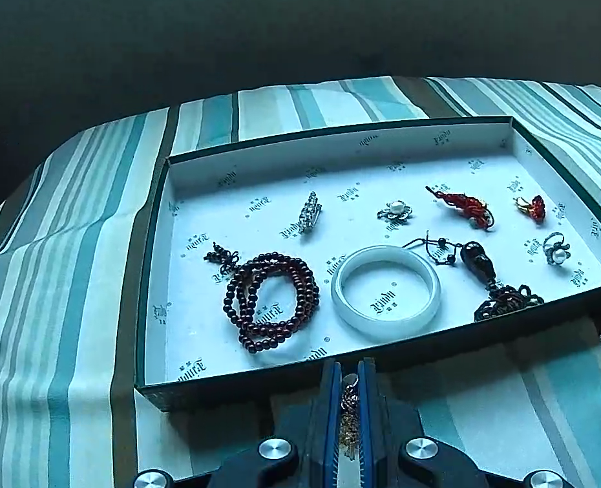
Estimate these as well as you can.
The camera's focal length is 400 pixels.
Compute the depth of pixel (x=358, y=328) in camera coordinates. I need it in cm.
22.6 centimeters
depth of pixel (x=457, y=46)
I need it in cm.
72.2 centimeters
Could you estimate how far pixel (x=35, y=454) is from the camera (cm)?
18.4 centimeters
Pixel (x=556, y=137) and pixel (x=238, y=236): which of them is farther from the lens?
Pixel (x=556, y=137)
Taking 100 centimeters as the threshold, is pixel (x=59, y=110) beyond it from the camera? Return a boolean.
False
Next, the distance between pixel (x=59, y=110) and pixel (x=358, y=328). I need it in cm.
75.9 centimeters
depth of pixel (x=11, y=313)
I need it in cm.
26.4 centimeters
